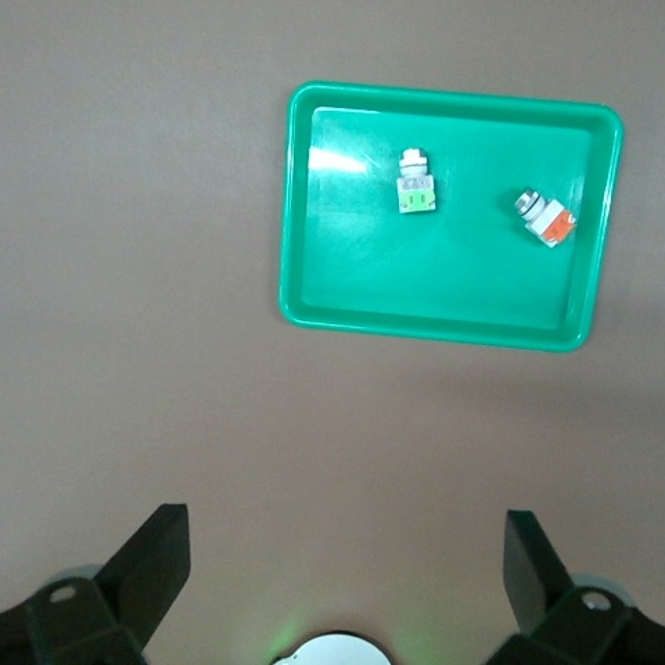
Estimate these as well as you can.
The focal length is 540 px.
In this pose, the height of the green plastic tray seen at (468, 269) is 2.2 cm.
